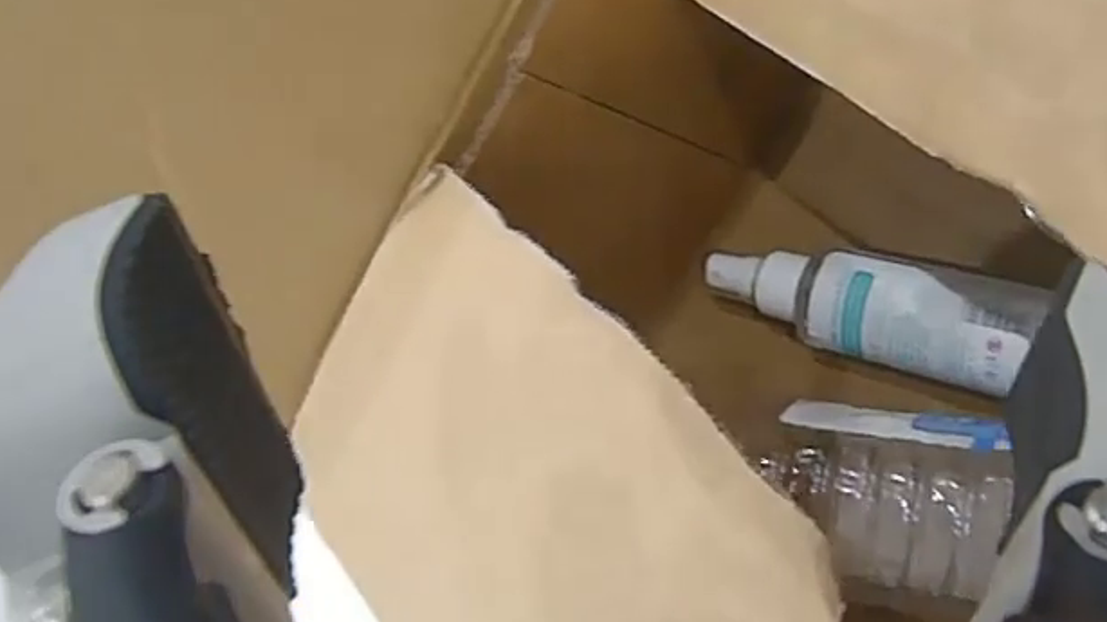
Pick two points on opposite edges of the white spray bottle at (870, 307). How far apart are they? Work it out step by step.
Actual size: about 3.7 cm
Edge pixels: (856, 357), (885, 257)
Apparent size = sqrt((885 - 856)^2 + (357 - 257)^2) = 104 px
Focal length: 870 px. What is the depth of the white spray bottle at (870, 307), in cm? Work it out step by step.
Depth = focal length * actual size / apparent size = 870 * 3.7 / 104 = 31.0 cm
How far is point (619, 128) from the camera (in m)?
0.303
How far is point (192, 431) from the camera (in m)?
0.093
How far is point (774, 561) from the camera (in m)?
0.173
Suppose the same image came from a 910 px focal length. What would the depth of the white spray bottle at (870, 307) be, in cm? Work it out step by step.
Depth = focal length * actual size / apparent size = 910 * 3.7 / 104 = 32.4 cm
